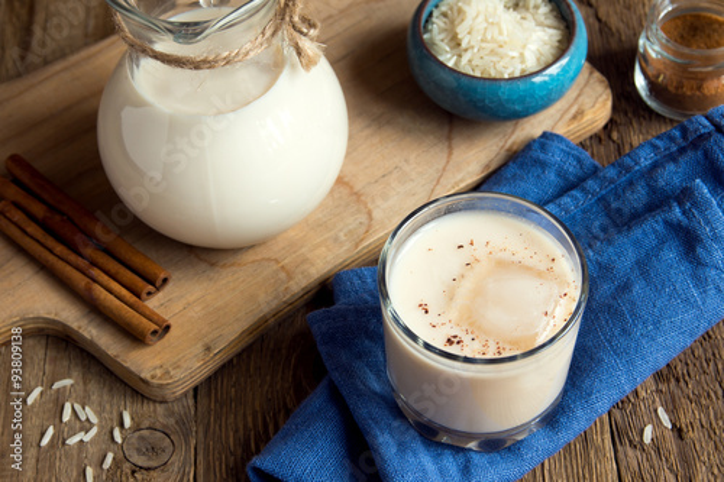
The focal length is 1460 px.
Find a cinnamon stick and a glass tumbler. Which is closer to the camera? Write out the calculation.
Cinnamon stick: at (87, 222), depth ≈ 68.0 cm
Glass tumbler: at (477, 381), depth ≈ 56.1 cm
Compare the depths: 56.1 < 68.0
Closer to the camera: glass tumbler
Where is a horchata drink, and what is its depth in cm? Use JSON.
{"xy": [481, 317], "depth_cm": 57.1}
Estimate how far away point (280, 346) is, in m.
0.67
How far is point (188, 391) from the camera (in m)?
0.66
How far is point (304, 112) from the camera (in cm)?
63.2
